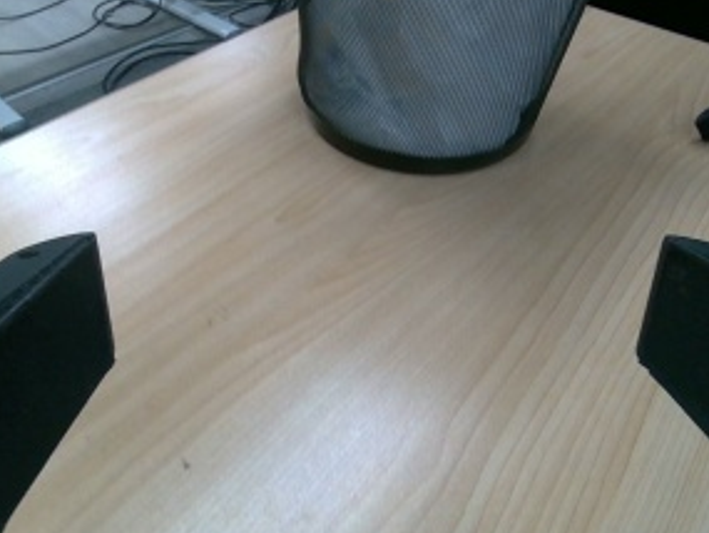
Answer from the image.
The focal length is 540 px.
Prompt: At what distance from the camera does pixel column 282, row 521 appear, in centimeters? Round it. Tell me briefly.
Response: From the lens, pixel column 282, row 521 is about 23 cm away.

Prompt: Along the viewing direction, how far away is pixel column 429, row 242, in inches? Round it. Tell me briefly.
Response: Along the camera's viewing axis, pixel column 429, row 242 is 14 in out.

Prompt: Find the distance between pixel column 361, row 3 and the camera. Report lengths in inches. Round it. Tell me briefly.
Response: Measured from the camera, pixel column 361, row 3 is 12 in away.

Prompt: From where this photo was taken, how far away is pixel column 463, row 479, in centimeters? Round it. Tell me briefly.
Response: Seen from the camera, pixel column 463, row 479 lies at a depth of 25 cm.

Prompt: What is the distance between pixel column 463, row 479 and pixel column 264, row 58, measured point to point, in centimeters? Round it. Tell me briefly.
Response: Measured in 3D, the distance from pixel column 463, row 479 to pixel column 264, row 58 is 40 cm.

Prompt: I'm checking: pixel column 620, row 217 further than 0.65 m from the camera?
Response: no

